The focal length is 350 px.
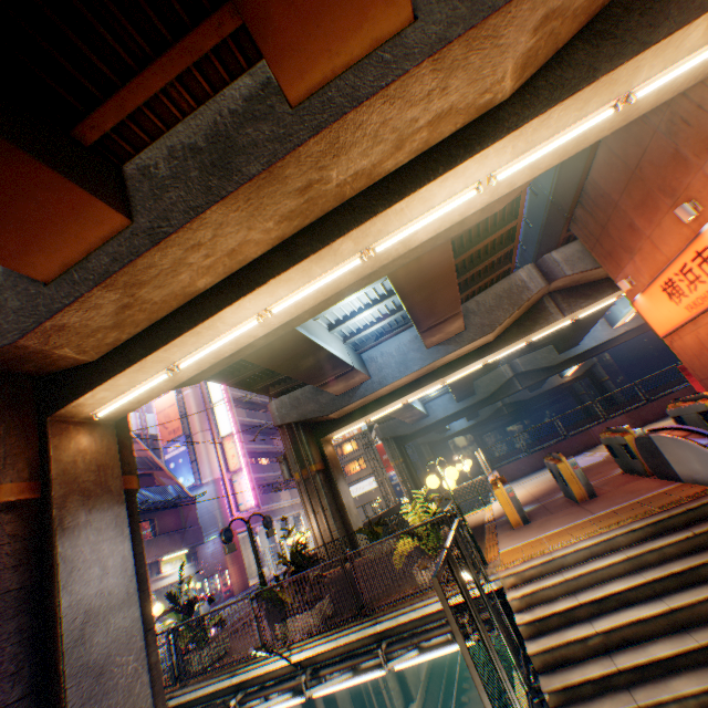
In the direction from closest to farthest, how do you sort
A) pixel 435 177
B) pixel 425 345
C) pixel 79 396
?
pixel 435 177 → pixel 79 396 → pixel 425 345

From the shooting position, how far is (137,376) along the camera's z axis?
7645 millimetres

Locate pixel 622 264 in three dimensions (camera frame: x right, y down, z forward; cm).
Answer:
(984, -327, 1298)

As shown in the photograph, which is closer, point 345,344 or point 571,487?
point 571,487

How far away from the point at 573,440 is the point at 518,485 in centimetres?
503

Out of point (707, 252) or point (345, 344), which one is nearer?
point (707, 252)

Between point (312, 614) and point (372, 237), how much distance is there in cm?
831

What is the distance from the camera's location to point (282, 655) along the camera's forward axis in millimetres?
7473

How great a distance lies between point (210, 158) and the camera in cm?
580

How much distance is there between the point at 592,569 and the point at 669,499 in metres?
2.15

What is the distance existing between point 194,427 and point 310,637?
28.6 m

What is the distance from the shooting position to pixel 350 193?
6301 millimetres

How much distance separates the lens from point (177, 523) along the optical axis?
25.6 m

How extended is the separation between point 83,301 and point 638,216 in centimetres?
1478

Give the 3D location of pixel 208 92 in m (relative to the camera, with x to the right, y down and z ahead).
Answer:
(-2.54, -4.56, 6.17)

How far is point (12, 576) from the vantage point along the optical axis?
6.22m

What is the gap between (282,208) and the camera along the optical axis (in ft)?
19.8

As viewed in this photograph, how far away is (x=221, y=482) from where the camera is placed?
31.0m

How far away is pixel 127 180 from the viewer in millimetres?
6438

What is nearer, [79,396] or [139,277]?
[139,277]

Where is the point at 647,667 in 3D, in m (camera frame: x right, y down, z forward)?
(3.74, 4.00, 4.51)

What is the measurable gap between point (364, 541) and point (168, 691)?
1181 cm

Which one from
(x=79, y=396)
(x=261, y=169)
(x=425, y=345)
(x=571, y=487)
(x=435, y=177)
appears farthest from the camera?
(x=425, y=345)
